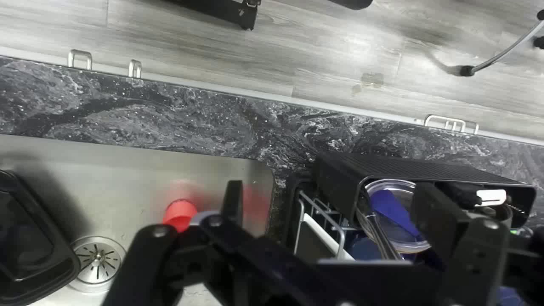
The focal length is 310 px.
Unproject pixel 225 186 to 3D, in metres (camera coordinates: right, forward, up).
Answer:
(-0.089, 0.593, -0.061)

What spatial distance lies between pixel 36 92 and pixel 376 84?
4.491ft

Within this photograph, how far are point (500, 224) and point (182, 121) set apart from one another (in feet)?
1.168

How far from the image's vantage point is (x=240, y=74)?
4.259ft

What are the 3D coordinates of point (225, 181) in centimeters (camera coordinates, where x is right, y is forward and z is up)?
(-8.7, 59.1, -5.2)

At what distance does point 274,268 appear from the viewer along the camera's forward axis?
8.5 cm

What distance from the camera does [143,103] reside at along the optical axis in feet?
1.264

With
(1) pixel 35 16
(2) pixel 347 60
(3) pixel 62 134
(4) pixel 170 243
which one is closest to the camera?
(4) pixel 170 243

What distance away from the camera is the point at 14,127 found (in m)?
0.357

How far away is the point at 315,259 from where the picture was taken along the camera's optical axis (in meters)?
0.386

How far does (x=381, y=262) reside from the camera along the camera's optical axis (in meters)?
0.098

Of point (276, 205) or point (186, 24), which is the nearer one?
point (276, 205)

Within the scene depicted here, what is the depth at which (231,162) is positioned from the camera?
57.9 cm

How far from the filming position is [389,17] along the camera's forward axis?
1.398 m

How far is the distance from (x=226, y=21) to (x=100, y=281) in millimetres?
999

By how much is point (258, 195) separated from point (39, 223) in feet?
1.227

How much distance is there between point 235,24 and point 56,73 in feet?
3.225

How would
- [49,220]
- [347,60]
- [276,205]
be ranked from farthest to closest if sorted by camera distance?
[347,60] > [49,220] > [276,205]

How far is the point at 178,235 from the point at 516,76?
2.094 m

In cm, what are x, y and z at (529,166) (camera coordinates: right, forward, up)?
(49.3, 59.8, -2.3)

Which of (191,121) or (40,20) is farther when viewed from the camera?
(40,20)

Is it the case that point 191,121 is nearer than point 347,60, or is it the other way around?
point 191,121

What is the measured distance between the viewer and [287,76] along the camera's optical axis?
1.349 m
